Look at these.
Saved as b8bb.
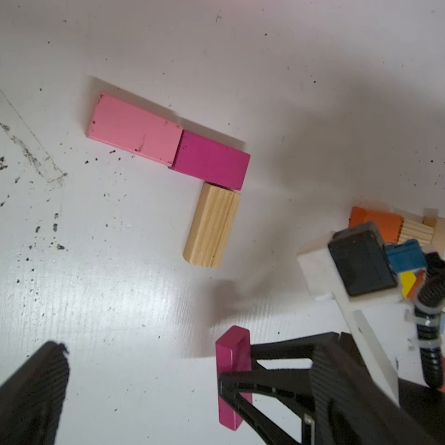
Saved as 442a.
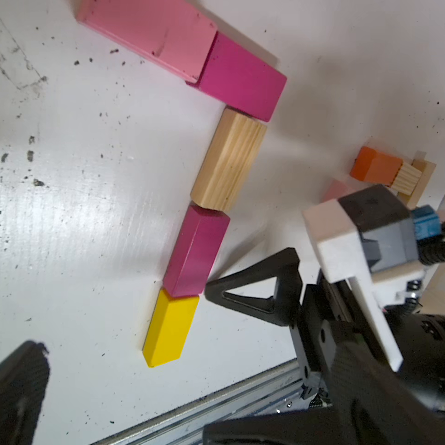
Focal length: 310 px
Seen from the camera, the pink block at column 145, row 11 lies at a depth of 13.3 cm.
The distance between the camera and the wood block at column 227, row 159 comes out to 19.4 cm.
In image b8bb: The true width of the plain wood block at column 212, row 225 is 3.3 cm.
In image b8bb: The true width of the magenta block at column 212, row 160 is 2.9 cm.
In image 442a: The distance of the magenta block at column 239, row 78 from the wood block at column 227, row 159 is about 4.6 cm.
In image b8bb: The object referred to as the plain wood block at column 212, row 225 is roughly 6.0 cm long.
